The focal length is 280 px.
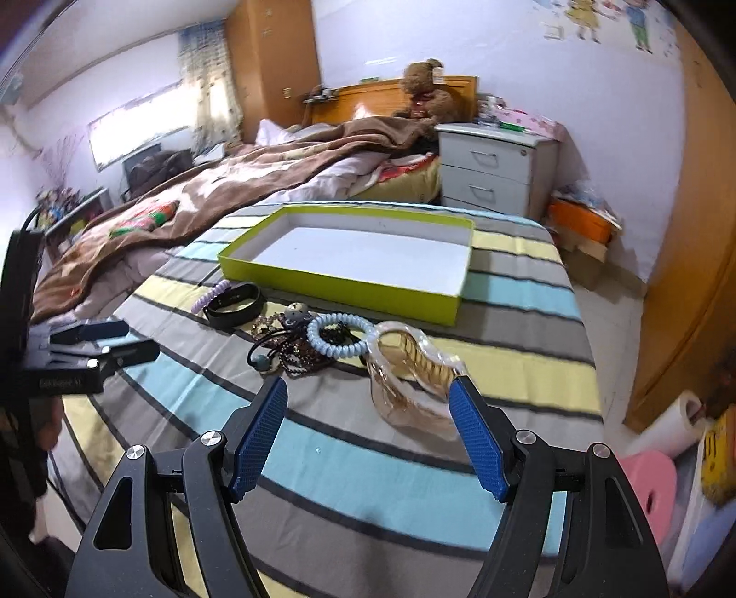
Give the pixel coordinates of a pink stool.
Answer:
(653, 492)

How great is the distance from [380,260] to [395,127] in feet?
3.588

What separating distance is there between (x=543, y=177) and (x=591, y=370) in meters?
1.030

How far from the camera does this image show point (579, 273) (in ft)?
3.161

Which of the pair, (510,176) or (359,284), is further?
(510,176)

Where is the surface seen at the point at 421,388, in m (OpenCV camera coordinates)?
(0.039, 0.056, 0.192)

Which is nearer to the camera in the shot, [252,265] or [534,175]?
[252,265]

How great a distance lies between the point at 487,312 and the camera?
0.241 meters

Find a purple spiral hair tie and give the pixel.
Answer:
(210, 295)

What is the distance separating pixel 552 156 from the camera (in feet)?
2.862

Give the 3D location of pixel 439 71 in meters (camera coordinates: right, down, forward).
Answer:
(0.328, -1.059, 0.903)

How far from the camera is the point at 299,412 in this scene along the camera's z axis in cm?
18.5

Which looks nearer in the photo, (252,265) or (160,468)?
(160,468)

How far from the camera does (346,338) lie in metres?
0.231

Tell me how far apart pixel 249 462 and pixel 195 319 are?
25.6 cm

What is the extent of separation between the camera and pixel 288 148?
131.9cm

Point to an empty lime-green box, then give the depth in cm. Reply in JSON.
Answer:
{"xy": [341, 283], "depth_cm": 25.2}

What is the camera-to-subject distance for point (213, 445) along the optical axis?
68mm

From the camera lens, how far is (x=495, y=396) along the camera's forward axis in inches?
6.96

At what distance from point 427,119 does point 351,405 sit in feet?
3.952

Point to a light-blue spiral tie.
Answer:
[338,342]

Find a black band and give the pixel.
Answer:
(233, 307)
